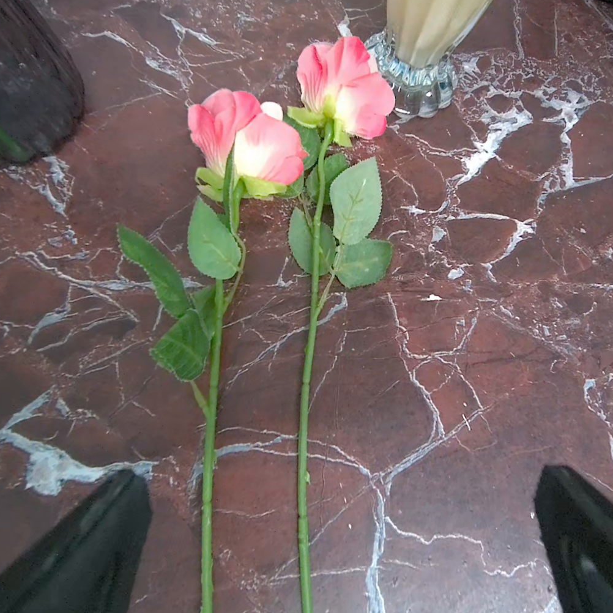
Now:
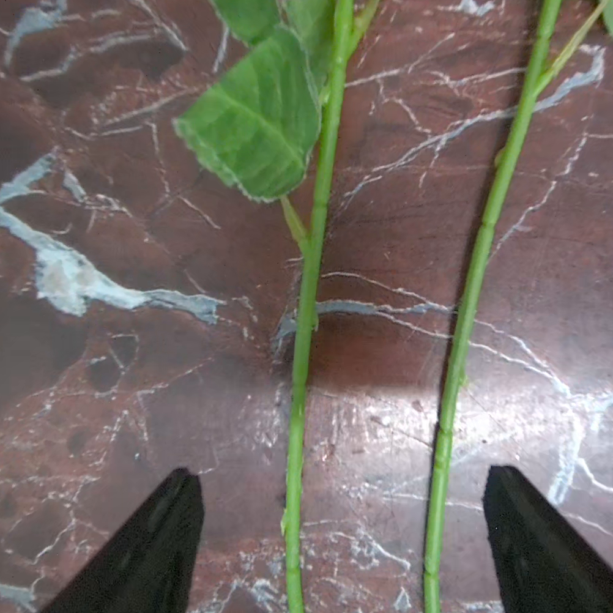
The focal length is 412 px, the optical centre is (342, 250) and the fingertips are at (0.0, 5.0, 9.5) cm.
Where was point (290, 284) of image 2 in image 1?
[198, 442]
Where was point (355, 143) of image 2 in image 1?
[232, 354]
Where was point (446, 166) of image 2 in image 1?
[281, 358]
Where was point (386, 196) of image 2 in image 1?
[251, 379]
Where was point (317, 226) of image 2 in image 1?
[213, 398]
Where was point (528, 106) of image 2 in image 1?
[314, 321]
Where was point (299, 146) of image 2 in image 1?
[200, 355]
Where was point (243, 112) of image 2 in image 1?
[175, 343]
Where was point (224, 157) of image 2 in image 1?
[168, 360]
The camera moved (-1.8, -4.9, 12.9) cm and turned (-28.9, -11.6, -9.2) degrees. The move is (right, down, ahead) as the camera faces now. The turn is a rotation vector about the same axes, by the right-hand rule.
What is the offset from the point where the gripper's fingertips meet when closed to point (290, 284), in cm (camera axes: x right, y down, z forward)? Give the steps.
Same point in image 1: (198, 442)
Lens distortion: small, but non-square pixels can throw off triangulation
Depth by eye ≈ 14.3 cm
Right of the camera = (x - centre x) * depth / focal length = (290 - 342) * 14.3 / 412 = -1.8 cm
Down from the camera = (y - centre y) * depth / focal length = (284 - 250) * 14.3 / 412 = 1.2 cm
From the fingertips = (right, down, depth) - fingertips = (-1.8, 1.2, 14.3) - (0.0, 5.0, 9.5) = (-1.8, -3.8, 4.8) cm
Between the fingers? no
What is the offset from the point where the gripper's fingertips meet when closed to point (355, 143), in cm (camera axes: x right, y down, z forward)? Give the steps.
Same point in image 1: (232, 354)
Lens distortion: small
Without the rotation = (232, 354) rotated by (28.9, 11.6, 9.2) degrees = (321, 130)
Disparity in x = 321 - 355 = -34 px
Pixels from centre = 321 - 342 = -21 px
Depth = (focal length * move right - pixels from centre * move ahead) / disparity = (412 * (-1.8) - (-21) * 12.9) / (-34) = (-741.6 - (-270.9)) / (-34) = -470.7 / (-34) = 13.8 cm
Right of the camera ≈ 0.4 cm
Down from the camera ≈ -3.4 cm
From the fingertips = (right, down, depth) - fingertips = (0.4, -3.4, 13.8) - (0.0, 5.0, 9.5) = (0.4, -8.4, 4.3) cm
Between the fingers? no
